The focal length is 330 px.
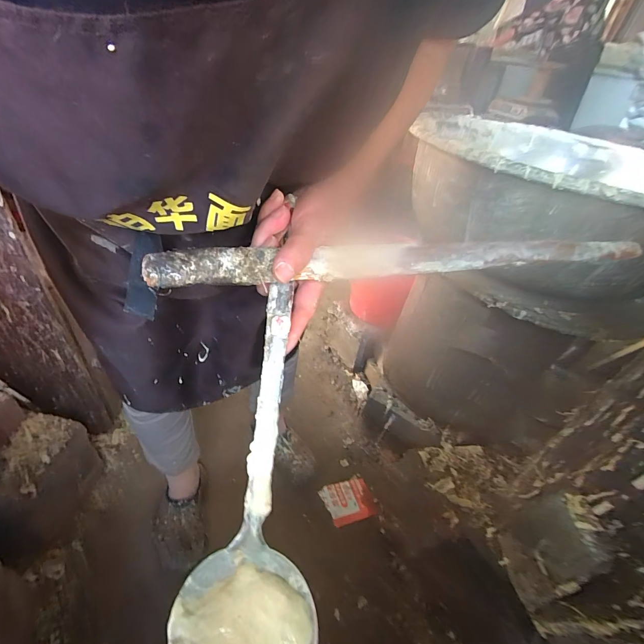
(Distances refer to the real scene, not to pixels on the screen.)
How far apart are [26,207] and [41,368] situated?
1.585 ft

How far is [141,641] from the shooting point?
0.554m

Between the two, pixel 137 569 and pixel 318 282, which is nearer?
pixel 318 282

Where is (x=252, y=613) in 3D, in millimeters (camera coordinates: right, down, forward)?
(-48, 198, 209)

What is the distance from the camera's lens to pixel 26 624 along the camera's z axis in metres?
0.523

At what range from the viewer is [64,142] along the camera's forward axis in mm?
161

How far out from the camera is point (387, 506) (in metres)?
0.826

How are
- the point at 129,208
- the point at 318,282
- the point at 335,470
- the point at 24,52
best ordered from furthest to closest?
the point at 335,470
the point at 318,282
the point at 129,208
the point at 24,52

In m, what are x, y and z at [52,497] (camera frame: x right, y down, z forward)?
(-0.562, 0.368, 0.628)

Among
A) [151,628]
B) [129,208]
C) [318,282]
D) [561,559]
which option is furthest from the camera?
[151,628]

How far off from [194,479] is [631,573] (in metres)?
0.743

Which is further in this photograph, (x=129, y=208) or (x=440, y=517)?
(x=440, y=517)

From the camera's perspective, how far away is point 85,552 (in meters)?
0.625

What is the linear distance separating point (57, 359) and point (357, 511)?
30.43 inches

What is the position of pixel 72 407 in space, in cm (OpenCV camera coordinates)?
(-62.0, 21.5, 76.7)

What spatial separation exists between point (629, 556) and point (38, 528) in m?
0.923

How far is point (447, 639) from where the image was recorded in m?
0.627

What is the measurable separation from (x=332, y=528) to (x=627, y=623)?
1.789 feet

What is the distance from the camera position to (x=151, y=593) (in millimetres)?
610

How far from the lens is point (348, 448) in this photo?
0.958 m

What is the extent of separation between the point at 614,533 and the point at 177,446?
68.6 centimetres

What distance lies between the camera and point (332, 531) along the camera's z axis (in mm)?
773
